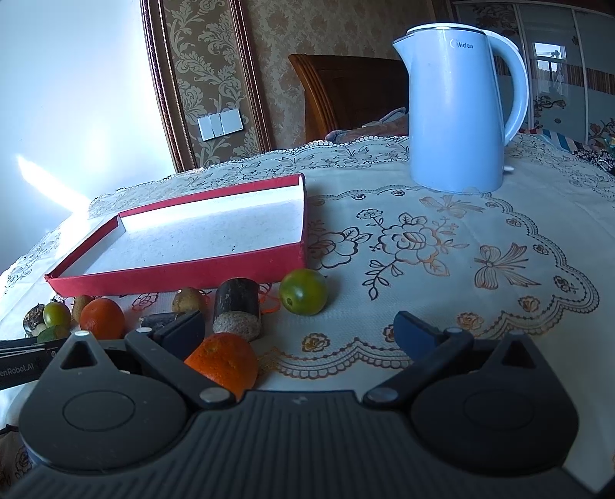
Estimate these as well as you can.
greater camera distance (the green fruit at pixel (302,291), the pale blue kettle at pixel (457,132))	pale blue kettle
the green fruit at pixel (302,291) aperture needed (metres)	0.034
